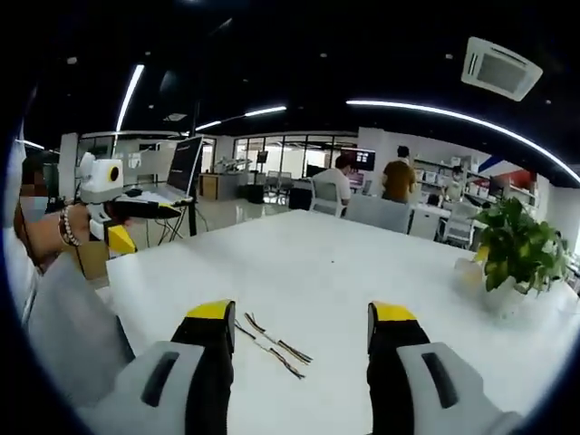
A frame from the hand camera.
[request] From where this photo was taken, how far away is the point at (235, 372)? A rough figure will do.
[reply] 0.2 m
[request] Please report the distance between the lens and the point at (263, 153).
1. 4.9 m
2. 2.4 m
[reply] 1.
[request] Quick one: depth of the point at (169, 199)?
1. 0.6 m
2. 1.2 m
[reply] 1.
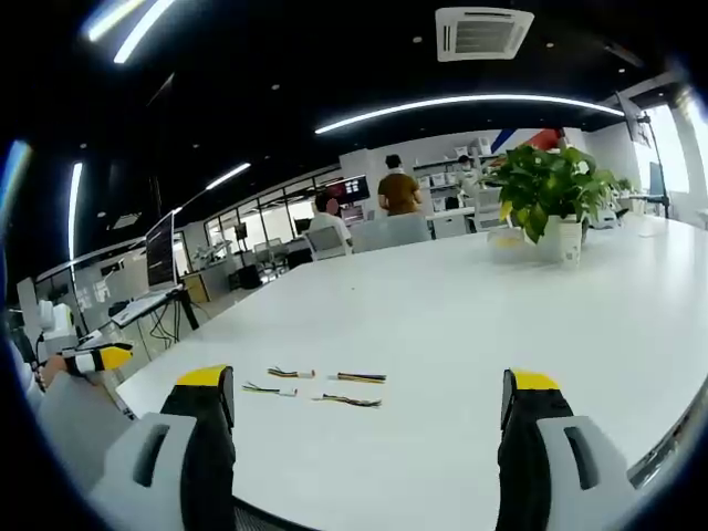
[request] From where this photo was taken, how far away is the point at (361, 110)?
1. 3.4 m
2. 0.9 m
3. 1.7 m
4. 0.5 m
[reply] 1.
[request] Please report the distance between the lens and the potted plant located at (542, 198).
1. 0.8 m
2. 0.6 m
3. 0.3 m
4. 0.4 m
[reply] 4.
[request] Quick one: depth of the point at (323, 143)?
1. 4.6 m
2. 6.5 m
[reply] 1.
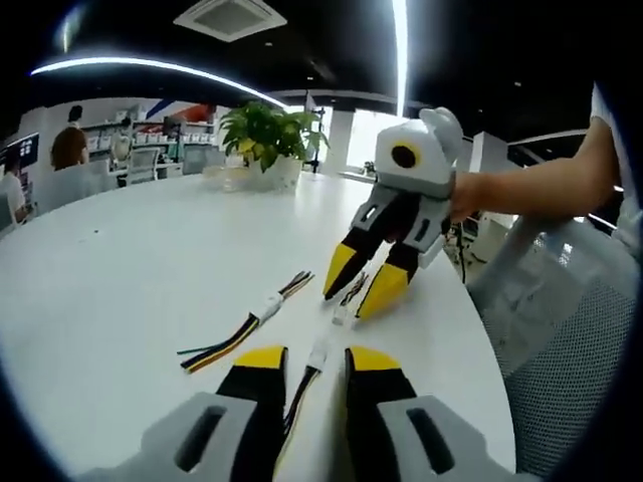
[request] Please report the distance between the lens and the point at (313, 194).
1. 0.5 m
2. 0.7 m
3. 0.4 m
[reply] 2.
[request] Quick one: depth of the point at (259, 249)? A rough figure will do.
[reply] 0.3 m
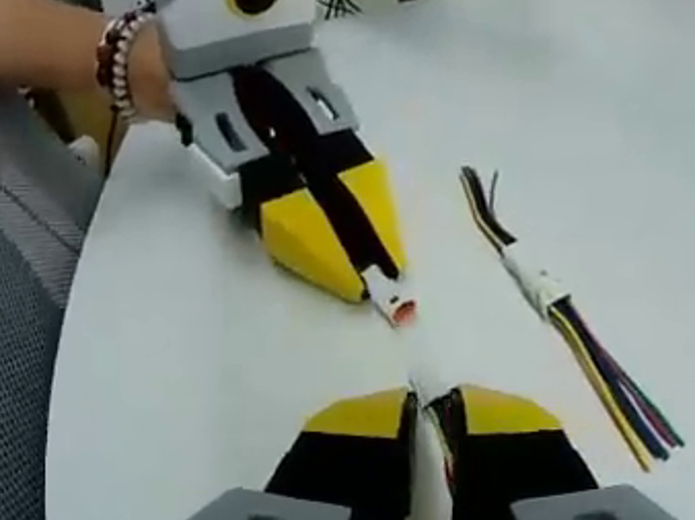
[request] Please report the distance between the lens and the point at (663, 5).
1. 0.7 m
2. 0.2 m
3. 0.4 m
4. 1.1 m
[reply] 3.
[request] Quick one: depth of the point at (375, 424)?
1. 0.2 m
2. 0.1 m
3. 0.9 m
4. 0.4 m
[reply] 2.
